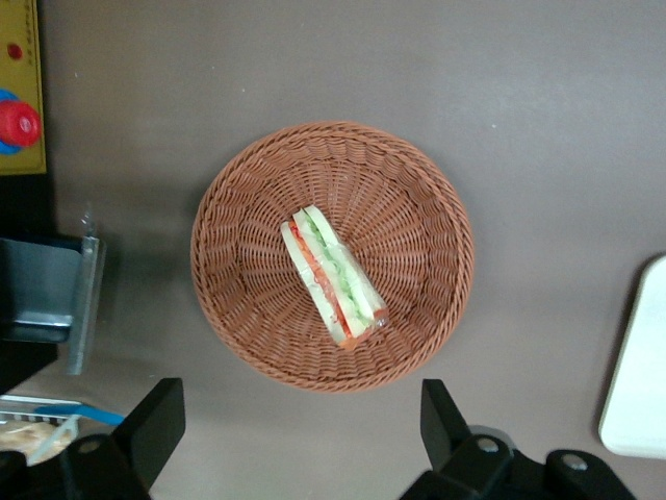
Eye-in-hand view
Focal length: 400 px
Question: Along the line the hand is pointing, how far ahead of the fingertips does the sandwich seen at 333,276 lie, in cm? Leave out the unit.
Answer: 22.2

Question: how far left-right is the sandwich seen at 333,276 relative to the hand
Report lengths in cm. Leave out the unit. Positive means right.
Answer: 1.1

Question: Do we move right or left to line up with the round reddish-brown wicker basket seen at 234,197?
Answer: left

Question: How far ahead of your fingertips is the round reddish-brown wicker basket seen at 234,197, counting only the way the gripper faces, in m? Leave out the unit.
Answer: 0.273

